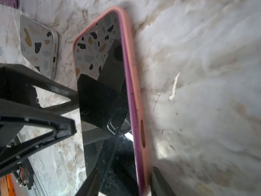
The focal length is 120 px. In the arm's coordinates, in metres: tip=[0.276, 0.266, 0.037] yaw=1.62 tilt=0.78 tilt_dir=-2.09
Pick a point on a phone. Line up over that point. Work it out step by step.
Phone: at (104, 103)
Spot straight below the gripper: (124, 173)
Error right in the picture ≈ -0.022 m
Error up in the picture ≈ 0.052 m
Picture right, in the arm's axes = (cos(yaw), sin(yaw)) = (cos(1.62), sin(1.62)) = (-0.049, 0.999)
Picture up, in the arm's axes = (-sin(yaw), cos(yaw)) = (-0.999, -0.049)
Move = error right * picture right + error up * picture up = -0.022 * (-0.049, 0.999) + 0.052 * (-0.999, -0.049) = (-0.051, -0.025) m
Target = tip + move = (0.276, 0.266) + (-0.051, -0.025) = (0.225, 0.241) m
Distance to move = sqrt((-0.051)^2 + (-0.025)^2) = 0.057 m
Lined up before the move (within 0.02 m)? 0.057 >= 0.02, so no
